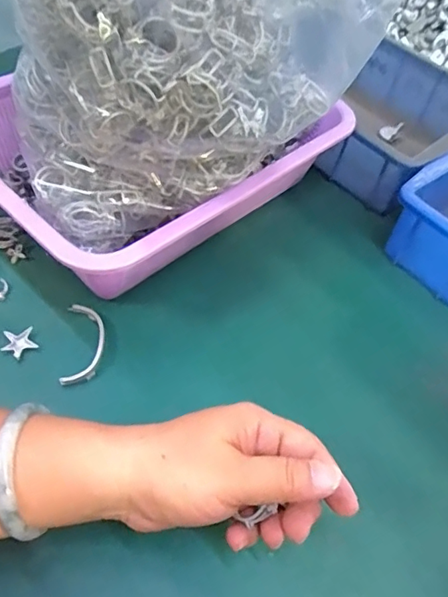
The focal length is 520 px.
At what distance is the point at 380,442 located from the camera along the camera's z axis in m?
0.364

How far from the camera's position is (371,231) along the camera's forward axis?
495 mm

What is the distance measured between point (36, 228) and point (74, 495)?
0.564ft

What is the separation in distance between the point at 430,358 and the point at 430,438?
71mm

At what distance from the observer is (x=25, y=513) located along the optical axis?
25.6cm

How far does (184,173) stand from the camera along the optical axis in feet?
1.157

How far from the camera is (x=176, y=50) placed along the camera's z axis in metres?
0.284

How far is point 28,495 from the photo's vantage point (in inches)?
9.92

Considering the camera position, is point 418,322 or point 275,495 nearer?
point 275,495

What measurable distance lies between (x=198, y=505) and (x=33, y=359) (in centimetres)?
17.8

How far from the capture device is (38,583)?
0.952 feet

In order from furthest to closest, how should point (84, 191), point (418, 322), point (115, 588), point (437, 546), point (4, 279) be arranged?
point (418, 322), point (4, 279), point (84, 191), point (437, 546), point (115, 588)

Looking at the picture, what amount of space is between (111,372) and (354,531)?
0.618 ft

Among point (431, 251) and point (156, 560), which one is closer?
point (156, 560)

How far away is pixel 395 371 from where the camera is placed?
1.325 ft

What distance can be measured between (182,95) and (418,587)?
12.43 inches

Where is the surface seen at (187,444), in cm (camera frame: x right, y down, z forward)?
(-1.8, 7.1, 25.6)

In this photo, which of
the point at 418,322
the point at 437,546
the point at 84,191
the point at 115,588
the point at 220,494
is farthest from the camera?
the point at 418,322

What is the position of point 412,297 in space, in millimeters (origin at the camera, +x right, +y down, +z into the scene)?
(164, -1, 457)

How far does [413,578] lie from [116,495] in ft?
0.620

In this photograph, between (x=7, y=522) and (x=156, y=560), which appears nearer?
(x=7, y=522)

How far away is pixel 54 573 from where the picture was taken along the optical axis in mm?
294

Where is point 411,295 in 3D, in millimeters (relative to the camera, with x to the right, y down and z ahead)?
(164, -3, 459)
